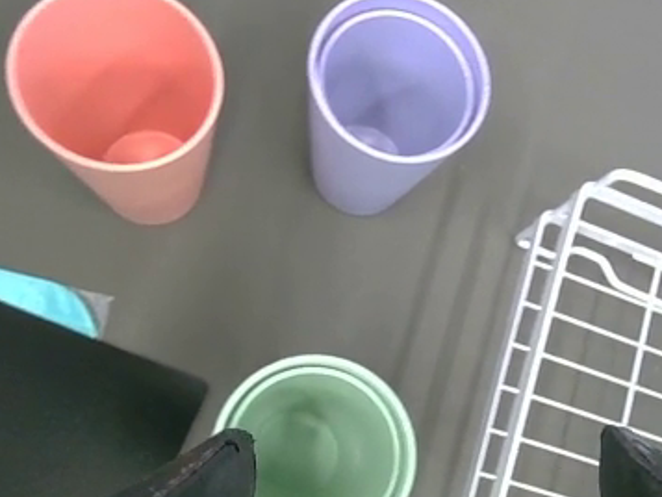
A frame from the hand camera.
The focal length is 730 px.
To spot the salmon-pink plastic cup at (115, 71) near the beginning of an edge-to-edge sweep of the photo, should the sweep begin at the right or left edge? left
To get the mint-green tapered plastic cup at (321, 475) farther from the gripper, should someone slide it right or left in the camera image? left
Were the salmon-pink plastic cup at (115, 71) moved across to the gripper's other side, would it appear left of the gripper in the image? no
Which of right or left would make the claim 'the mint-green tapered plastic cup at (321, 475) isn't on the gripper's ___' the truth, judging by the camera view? right
